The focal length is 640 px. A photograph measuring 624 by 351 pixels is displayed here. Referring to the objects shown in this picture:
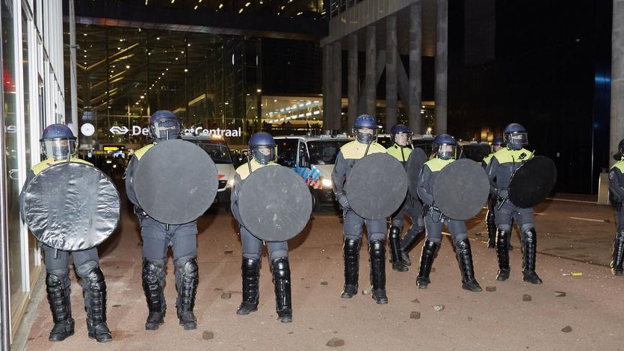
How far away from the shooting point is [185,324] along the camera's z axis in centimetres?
541

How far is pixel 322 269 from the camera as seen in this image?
791 cm

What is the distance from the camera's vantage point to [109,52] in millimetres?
36498

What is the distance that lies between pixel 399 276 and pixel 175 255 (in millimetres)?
2991

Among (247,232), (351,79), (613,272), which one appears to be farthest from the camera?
(351,79)

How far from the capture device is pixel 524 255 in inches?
274

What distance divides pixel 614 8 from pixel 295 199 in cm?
1361

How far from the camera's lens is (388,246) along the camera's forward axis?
9.87 meters

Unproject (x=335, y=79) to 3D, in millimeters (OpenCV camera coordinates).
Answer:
(1301, -5162, 34537)

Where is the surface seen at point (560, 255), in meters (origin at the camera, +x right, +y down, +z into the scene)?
(3.42, 1.10, 8.63)

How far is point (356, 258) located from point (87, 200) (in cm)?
268

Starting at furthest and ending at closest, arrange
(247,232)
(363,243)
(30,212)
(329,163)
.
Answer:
(329,163), (363,243), (247,232), (30,212)

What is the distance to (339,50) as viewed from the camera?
34.2m

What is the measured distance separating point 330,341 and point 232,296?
6.34 ft

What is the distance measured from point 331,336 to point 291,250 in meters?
4.23

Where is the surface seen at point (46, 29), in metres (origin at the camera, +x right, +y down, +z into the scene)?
(-3.87, -2.15, 9.80)

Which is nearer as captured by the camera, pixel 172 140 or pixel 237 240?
pixel 172 140

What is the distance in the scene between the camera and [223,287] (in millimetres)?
7011

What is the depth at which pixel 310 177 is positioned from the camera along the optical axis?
1302cm

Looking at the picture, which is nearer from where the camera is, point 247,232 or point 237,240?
point 247,232

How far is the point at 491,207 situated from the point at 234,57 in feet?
109

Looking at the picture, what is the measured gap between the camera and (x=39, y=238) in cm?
471

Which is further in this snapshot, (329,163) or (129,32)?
(129,32)
